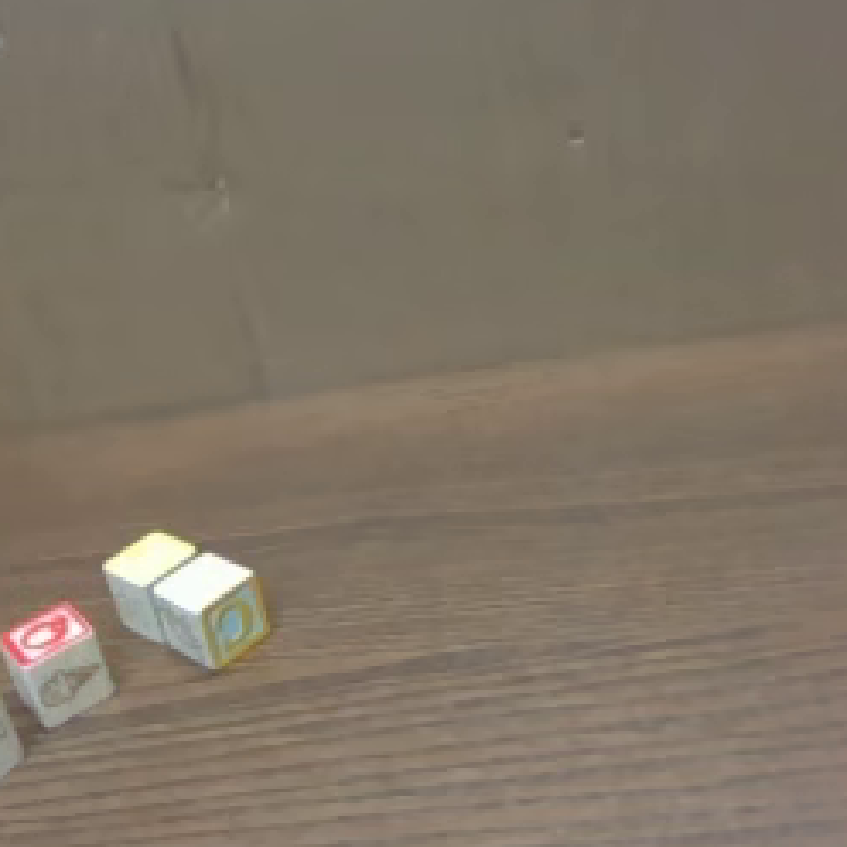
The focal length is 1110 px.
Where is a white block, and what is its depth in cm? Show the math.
Position in the image: (213, 613)
Endpoints: (184, 569), (241, 654)
Apparent span = sqrt((241 - 184)**2 + (654 - 569)**2) = 102 px
Actual span ~ 4.0 cm
Distance = focal length * actual span / apparent span = 1110 * 4.0 / 102 = 43.5 cm
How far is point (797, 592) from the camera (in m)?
0.396
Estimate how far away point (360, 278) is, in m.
0.622
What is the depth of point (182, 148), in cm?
60.6
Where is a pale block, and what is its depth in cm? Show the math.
Position in the image: (52, 654)
Endpoints: (34, 617), (81, 711)
Apparent span = sqrt((81 - 34)**2 + (711 - 617)**2) = 105 px
Actual span ~ 4.0 cm
Distance = focal length * actual span / apparent span = 1110 * 4.0 / 105 = 42.3 cm
